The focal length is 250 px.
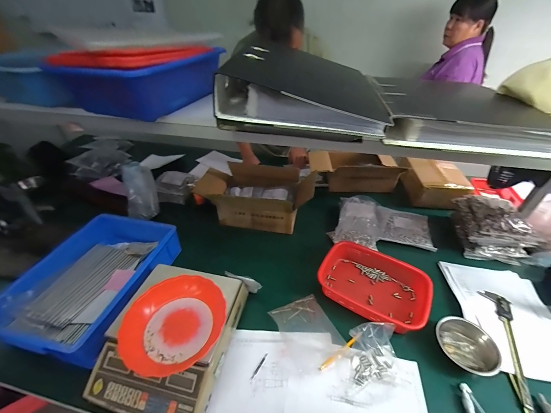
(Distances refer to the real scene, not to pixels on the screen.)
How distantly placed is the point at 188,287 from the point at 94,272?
1.031 ft

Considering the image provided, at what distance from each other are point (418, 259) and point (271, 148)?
874 mm

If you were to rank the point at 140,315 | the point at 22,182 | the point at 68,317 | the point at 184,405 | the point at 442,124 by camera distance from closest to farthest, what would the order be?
the point at 442,124 < the point at 184,405 < the point at 140,315 < the point at 68,317 < the point at 22,182

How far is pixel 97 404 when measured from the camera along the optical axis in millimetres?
477

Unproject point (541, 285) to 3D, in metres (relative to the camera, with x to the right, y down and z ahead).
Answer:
(0.791, 0.237, 0.733)

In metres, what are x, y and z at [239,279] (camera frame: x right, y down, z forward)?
(-0.097, 0.194, 0.657)

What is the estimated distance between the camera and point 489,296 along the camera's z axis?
693 mm

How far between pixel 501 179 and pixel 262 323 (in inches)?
33.56

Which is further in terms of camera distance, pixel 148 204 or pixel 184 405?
pixel 148 204

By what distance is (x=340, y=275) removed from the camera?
0.764 metres

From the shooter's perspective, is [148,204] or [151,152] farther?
[151,152]

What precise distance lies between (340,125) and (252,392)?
22.82 inches

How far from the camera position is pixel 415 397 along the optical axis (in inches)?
20.65

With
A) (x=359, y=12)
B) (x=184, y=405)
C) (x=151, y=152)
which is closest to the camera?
(x=184, y=405)

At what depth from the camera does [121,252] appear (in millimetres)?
756

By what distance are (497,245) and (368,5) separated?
149.7 cm

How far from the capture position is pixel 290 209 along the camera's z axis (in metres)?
0.849

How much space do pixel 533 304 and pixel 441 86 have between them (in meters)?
0.964

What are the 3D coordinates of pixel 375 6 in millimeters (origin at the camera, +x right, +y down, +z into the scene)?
(595, -1185, 1457)

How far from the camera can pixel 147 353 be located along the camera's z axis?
49.0 centimetres

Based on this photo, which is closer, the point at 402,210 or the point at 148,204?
the point at 148,204

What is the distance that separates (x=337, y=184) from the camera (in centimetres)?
106.1

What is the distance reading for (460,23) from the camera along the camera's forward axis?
106.9 centimetres
